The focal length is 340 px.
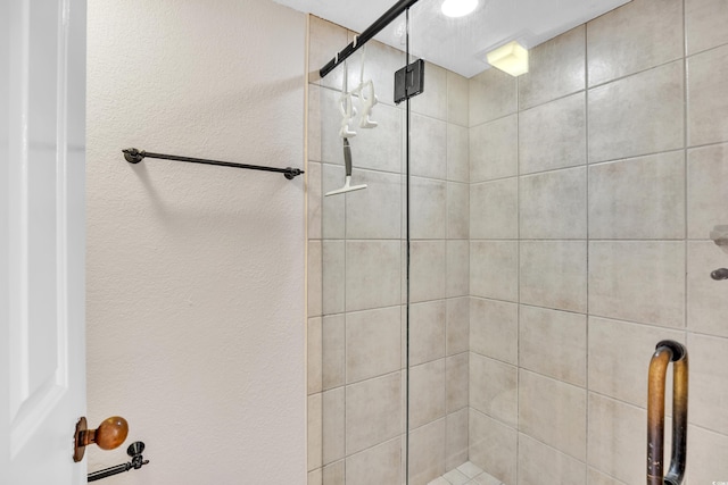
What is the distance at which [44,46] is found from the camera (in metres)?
0.40

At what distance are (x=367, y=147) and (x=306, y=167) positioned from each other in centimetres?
26

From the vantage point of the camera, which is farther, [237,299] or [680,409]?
[237,299]

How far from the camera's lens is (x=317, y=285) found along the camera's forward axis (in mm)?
1348

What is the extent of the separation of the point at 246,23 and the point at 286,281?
0.92 meters

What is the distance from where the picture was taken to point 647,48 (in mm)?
867

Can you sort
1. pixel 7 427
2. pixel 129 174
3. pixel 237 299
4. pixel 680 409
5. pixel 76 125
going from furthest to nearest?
pixel 237 299 → pixel 129 174 → pixel 680 409 → pixel 76 125 → pixel 7 427

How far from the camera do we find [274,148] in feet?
4.10

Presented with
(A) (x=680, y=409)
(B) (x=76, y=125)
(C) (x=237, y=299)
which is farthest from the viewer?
(C) (x=237, y=299)

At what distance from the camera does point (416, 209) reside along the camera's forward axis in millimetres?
1192

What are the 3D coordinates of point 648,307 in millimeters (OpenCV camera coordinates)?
(770, 175, 917)

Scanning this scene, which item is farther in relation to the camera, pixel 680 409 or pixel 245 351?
pixel 245 351

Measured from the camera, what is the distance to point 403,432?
1.28 metres

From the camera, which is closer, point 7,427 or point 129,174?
point 7,427

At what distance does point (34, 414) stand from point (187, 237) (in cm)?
76

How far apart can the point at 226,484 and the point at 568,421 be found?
1.12 metres

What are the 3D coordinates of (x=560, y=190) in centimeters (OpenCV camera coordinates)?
(58, -15, 100)

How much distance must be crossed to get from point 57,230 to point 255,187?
79 centimetres

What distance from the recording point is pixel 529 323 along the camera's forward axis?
109cm

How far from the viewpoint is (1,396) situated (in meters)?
0.30

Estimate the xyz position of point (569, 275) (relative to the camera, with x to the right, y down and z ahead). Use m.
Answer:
(0.61, 0.10, 1.01)

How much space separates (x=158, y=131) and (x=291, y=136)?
17.1 inches

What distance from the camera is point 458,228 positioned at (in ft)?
3.85
